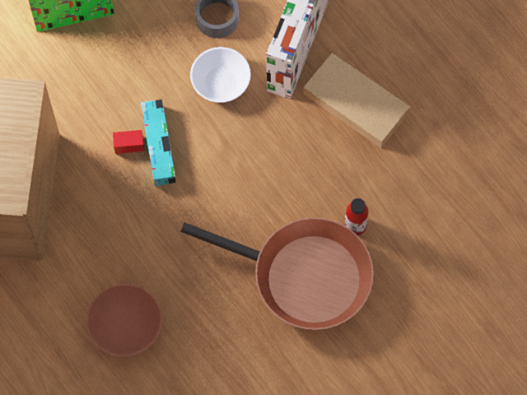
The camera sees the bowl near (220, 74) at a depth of 4.13 m.
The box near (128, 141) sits 4.04 m from the camera.
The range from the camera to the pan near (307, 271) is 3.98 m.
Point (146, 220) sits 4.02 m from the camera.
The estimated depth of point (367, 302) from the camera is 3.96 m.
